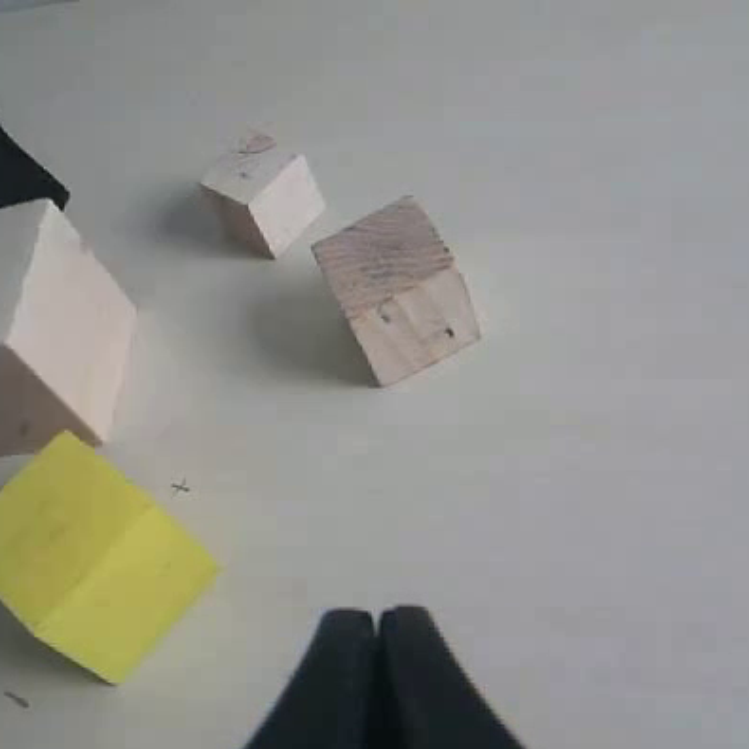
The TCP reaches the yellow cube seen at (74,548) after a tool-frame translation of 10.0 cm to the left, 8.3 cm down and 19.2 cm forward.
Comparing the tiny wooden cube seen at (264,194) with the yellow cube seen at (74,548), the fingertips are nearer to the yellow cube.
